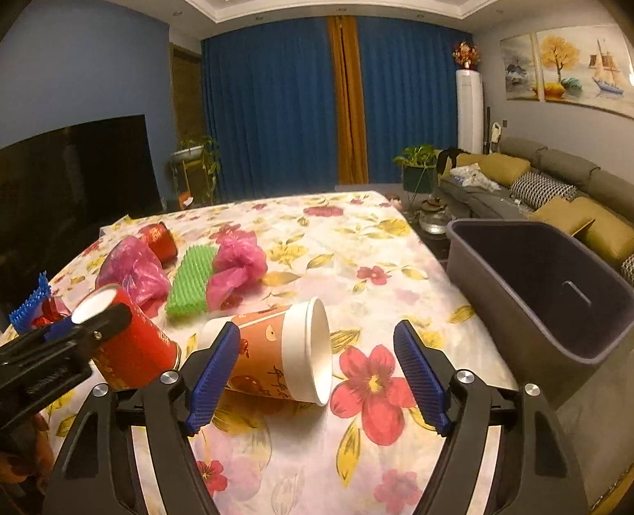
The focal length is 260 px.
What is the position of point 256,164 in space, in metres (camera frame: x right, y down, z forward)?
(-0.767, -1.176, 3.038)

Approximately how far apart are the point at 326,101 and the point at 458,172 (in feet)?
5.665

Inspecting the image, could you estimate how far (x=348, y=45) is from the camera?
89.81 inches

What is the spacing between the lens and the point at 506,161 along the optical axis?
1845mm

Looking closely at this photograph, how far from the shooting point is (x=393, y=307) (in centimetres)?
23.4

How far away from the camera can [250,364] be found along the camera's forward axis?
0.440 ft

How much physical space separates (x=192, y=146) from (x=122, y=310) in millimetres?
2292

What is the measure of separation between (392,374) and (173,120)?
9.195ft

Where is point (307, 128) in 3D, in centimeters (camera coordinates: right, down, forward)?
(-10.8, -155.9, 283.0)

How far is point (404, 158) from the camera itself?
1.283 meters

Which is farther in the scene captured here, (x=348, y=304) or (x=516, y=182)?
(x=516, y=182)

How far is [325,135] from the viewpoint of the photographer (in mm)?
2863

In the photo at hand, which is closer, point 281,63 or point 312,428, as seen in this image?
point 312,428

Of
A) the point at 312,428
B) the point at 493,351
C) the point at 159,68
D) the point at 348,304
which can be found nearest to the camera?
the point at 312,428

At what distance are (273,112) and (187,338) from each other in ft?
10.316

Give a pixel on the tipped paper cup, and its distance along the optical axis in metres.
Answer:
(275,356), 0.131 metres

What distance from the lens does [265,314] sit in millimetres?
152

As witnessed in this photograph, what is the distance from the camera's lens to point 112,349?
0.416ft

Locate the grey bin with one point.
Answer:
(544, 290)
